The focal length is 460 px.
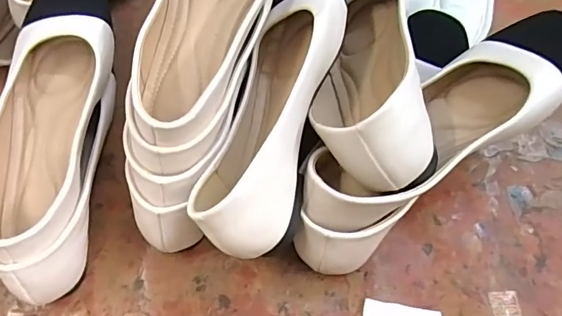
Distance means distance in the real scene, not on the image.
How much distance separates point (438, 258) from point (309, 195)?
0.430 feet

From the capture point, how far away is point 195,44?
0.35 m

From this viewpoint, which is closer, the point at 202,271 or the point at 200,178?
the point at 200,178

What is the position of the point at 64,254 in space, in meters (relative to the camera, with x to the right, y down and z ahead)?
(-0.156, 0.070, 0.326)

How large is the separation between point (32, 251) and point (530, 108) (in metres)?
0.35

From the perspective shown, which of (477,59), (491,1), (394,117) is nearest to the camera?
(394,117)

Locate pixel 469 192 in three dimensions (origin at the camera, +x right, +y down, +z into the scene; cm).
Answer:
(15.8, 2.9, 39.8)

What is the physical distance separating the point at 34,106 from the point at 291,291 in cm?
26.1

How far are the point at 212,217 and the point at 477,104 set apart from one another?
0.23 meters

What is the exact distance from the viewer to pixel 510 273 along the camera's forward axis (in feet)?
1.22

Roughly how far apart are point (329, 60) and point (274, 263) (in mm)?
166

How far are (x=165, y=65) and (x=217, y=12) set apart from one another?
58 mm

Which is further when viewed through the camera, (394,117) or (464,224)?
(464,224)

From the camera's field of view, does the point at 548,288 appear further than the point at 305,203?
Yes

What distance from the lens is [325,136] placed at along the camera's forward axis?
31.8 cm

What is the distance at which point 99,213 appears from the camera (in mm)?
391

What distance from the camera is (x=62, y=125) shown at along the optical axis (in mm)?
376

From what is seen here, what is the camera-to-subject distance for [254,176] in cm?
28.3

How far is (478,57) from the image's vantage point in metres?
0.35

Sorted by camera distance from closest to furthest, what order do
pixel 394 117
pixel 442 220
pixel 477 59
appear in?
pixel 394 117 < pixel 477 59 < pixel 442 220

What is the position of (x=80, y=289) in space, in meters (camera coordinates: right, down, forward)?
(-0.161, 0.106, 0.365)

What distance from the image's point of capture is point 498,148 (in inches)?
16.32

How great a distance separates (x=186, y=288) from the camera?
367 mm
